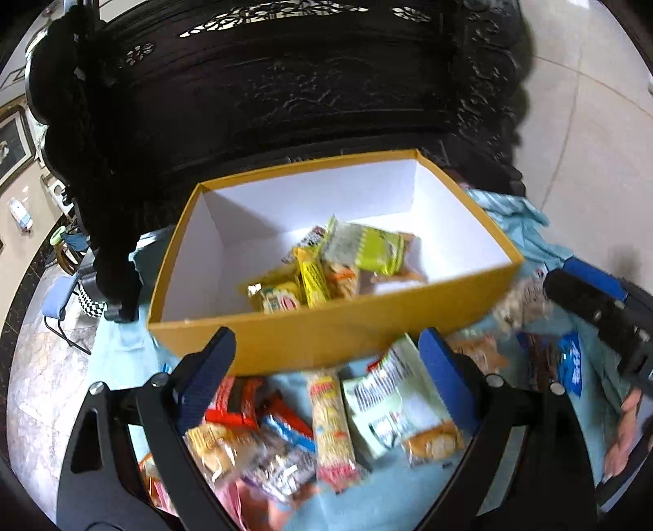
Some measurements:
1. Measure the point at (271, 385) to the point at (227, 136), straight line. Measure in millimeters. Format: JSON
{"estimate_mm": 357}
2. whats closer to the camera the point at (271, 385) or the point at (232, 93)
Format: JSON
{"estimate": "point at (271, 385)"}
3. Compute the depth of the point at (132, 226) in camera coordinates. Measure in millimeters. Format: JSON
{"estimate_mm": 338}
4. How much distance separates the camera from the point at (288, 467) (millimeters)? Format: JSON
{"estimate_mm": 159}
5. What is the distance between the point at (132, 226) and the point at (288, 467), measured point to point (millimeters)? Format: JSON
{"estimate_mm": 423}
